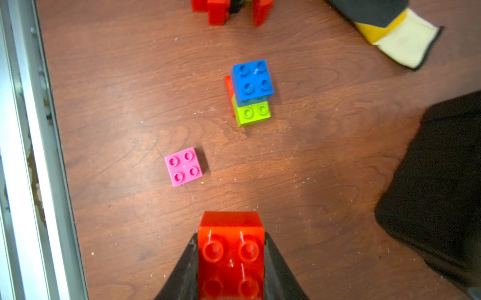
Relative to the pink brick at (x=183, y=161), does the small red lego brick at (x=231, y=231) belong to the foreground or the background of the shot? The foreground.
Turn the image a quarter turn anticlockwise: which of the small red lego brick at (x=231, y=231) or the lime green brick at (x=252, y=114) is then nearer the right-hand edge? The small red lego brick.
